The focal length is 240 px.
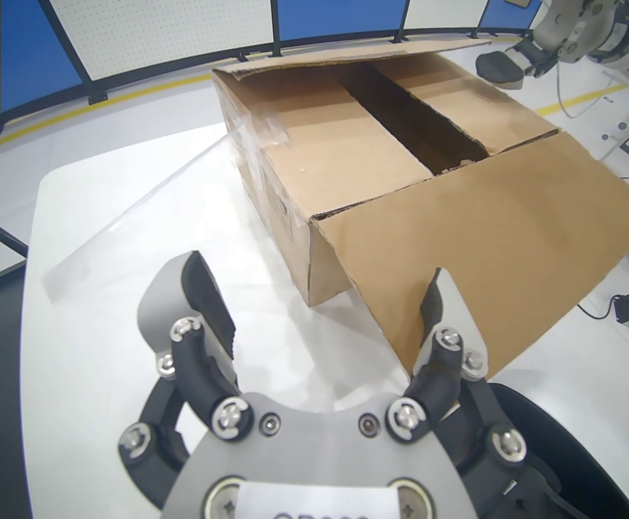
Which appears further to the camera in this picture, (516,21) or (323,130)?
(516,21)

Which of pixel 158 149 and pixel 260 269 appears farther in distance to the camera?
pixel 158 149

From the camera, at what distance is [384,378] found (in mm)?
246

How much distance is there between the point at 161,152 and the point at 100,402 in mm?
396

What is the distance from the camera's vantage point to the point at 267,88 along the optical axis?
22.9 cm

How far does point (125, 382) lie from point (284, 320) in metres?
0.179

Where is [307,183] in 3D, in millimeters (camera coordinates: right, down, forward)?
(-9, -54, 166)

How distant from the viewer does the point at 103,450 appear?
0.669 ft

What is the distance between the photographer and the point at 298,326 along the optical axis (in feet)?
0.896

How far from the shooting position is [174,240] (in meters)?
0.324

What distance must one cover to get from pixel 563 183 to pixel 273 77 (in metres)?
0.290

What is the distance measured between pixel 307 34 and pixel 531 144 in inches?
106.94

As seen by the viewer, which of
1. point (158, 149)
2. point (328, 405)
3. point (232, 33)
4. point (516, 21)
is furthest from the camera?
point (516, 21)

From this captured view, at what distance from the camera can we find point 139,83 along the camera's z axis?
1.750 meters

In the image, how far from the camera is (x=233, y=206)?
358 millimetres

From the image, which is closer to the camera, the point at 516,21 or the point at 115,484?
the point at 115,484

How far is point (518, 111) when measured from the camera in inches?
9.12

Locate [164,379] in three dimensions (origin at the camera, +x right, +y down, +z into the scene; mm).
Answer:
(-52, 41, 76)

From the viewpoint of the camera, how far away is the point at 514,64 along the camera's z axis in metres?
0.228

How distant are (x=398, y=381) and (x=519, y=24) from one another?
16.953 ft

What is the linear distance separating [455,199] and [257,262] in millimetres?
237

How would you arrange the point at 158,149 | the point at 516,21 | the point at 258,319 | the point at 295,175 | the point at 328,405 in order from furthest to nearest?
the point at 516,21 > the point at 158,149 > the point at 258,319 > the point at 328,405 > the point at 295,175

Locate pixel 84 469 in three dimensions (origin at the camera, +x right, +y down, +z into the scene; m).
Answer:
(-0.223, 0.198, 0.195)
